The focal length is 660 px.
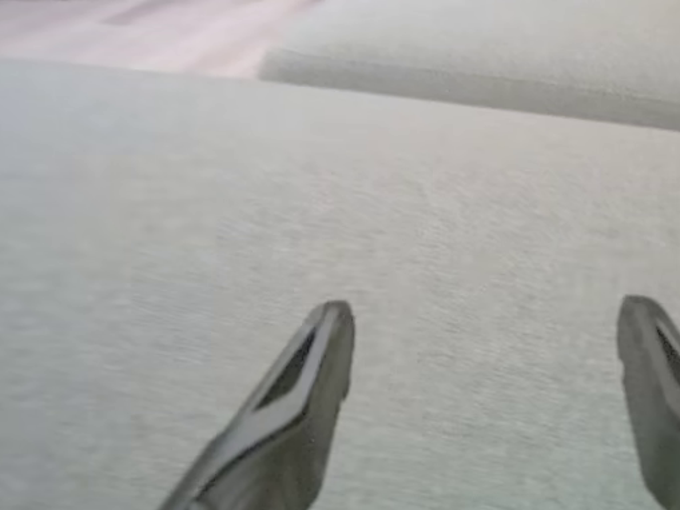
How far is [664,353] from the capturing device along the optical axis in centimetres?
9.1

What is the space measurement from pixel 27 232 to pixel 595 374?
0.867ft

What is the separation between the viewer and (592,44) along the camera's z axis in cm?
62.6

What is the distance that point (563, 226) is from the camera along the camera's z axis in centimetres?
31.0

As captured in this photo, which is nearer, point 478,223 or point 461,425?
point 461,425

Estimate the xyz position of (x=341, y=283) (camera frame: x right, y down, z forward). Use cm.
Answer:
(0.2, 1.2, 28.9)

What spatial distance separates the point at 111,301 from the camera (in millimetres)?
296

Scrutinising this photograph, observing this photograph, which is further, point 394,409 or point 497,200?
point 497,200

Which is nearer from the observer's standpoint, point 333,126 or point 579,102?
point 333,126

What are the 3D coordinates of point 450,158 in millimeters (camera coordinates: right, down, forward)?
(64, -55, 376)

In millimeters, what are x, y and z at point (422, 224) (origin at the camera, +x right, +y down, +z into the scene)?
(40, -14, 319)

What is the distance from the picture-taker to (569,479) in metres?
0.207

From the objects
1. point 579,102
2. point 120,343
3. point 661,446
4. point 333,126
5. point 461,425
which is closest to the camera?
point 661,446

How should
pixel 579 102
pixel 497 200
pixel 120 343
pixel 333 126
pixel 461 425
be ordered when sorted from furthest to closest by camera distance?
pixel 579 102 > pixel 333 126 > pixel 497 200 > pixel 120 343 > pixel 461 425

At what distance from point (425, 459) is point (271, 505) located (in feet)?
0.481

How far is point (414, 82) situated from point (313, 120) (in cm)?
25.7

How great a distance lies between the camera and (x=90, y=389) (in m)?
0.261

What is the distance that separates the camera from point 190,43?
175.9cm

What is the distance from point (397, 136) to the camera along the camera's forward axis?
403mm

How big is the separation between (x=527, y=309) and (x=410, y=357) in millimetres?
52

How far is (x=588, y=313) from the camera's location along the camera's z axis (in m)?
0.260

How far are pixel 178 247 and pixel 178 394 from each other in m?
0.087

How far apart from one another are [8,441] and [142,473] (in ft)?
0.164
